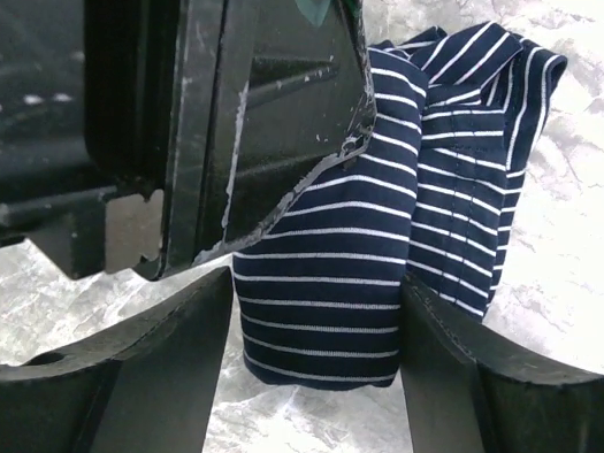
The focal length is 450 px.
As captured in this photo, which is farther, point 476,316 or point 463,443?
point 476,316

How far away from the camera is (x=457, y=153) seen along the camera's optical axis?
5.24 inches

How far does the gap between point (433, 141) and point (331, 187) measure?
36mm

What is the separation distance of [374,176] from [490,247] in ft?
0.147

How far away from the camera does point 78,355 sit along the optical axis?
0.081 metres

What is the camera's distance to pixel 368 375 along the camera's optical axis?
12.6cm

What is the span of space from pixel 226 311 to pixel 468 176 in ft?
0.280

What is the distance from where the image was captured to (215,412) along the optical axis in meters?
0.176

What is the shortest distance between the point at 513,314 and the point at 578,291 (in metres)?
0.025

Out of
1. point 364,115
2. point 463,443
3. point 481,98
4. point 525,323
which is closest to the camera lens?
point 463,443

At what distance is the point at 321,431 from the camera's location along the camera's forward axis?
0.176m

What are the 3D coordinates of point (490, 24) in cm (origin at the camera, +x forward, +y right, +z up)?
(13.2, 5.7, 6.1)

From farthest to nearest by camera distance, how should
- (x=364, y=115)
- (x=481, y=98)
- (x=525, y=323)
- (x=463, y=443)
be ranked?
(x=525, y=323) > (x=481, y=98) > (x=364, y=115) > (x=463, y=443)

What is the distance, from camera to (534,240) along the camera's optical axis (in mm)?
160

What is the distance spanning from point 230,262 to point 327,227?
5.5 cm

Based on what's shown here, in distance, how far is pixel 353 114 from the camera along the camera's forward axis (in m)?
0.109

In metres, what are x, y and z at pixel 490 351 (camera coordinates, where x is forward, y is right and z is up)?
(0.080, 0.034, -0.023)

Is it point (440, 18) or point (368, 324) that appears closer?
point (368, 324)

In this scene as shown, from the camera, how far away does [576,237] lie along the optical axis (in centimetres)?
15.9

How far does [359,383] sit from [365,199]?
0.052m

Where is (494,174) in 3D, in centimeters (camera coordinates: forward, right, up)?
(13.2, 5.8, 1.6)

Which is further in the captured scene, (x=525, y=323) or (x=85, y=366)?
(x=525, y=323)

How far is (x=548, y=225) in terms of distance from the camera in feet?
0.521
